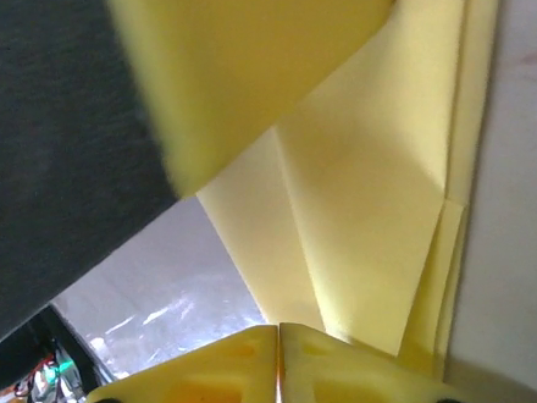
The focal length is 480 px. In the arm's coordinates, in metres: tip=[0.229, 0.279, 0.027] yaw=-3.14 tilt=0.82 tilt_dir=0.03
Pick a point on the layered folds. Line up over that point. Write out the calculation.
Layered folds: pixel (372, 189)
Going straight down, the gripper lands at: (332, 310)
Gap right in the image ≈ 0.007 m
Gap up in the image ≈ 0.032 m
Image right, in the arm's axes = (cos(yaw), sin(yaw)) = (cos(-3.14), sin(-3.14)) = (-1.000, -0.002)
Image up, in the arm's axes = (-sin(yaw), cos(yaw)) = (0.002, -1.000)
Move = gap right × image right + gap up × image up = 0.007 × (-1.000, -0.002) + 0.032 × (0.002, -1.000) = (-0.007, -0.032) m
Target = tip + move = (0.229, 0.279) + (-0.007, -0.032) = (0.222, 0.247) m
Length of the move = √((-0.007)² + (-0.032)²) = 0.033 m
Lined up before moving (within 0.02 m)? 0.033 ≥ 0.02, so no
